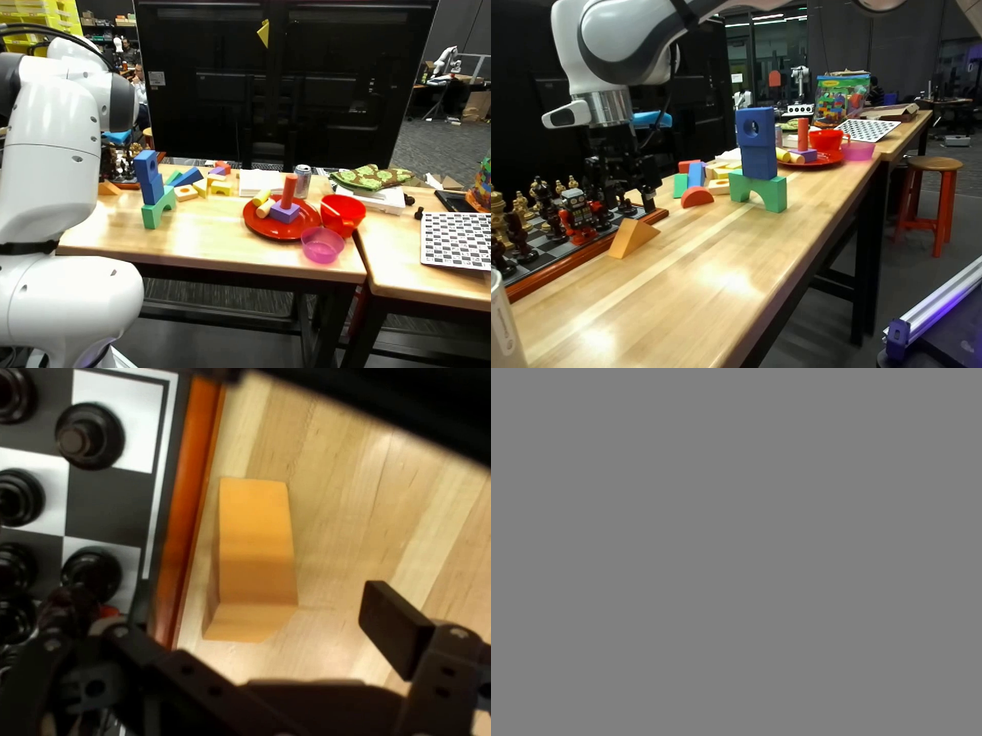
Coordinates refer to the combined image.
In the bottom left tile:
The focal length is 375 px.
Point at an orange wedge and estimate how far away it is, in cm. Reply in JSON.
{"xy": [257, 547], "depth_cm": 18.4}
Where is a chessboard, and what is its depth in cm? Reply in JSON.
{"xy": [108, 505], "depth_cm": 19.1}
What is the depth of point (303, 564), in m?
0.23
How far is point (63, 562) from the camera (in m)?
0.20
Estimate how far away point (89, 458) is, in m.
0.17
